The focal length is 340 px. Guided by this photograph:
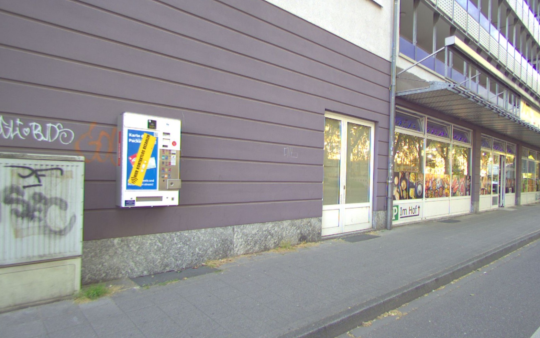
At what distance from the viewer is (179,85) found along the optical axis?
4561 mm

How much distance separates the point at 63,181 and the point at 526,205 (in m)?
18.5

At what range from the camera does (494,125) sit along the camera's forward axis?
1288 cm

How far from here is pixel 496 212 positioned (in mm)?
12362

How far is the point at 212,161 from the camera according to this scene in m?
4.91

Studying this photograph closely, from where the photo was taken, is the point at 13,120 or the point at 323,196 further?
the point at 323,196

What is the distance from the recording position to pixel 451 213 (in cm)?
1087

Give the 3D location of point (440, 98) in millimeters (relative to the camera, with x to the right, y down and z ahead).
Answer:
(4381, -1726, 8595)

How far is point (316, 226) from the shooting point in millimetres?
6403

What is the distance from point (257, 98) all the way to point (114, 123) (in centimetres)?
223

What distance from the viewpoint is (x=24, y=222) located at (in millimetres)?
3211

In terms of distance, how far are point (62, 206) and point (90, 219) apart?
492mm

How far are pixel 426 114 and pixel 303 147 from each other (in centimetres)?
546

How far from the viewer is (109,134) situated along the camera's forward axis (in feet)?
13.2

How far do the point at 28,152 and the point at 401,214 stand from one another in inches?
315

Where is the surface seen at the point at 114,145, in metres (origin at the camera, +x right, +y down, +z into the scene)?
(-1.79, -0.27, 4.04)

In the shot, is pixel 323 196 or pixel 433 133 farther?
pixel 433 133

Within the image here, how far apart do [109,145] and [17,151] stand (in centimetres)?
89

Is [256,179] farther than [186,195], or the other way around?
[256,179]

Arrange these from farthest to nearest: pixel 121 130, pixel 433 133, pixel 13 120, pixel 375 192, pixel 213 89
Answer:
1. pixel 433 133
2. pixel 375 192
3. pixel 213 89
4. pixel 121 130
5. pixel 13 120

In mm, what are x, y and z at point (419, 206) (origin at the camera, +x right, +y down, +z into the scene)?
(4211, 1011, 9414)

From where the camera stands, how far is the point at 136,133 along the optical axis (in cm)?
396

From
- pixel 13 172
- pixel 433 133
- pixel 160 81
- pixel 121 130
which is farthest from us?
pixel 433 133
